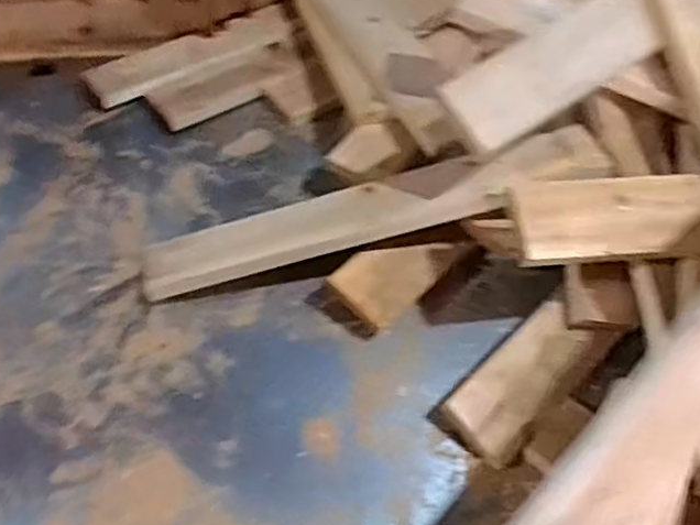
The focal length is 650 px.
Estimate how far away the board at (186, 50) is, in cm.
97.5
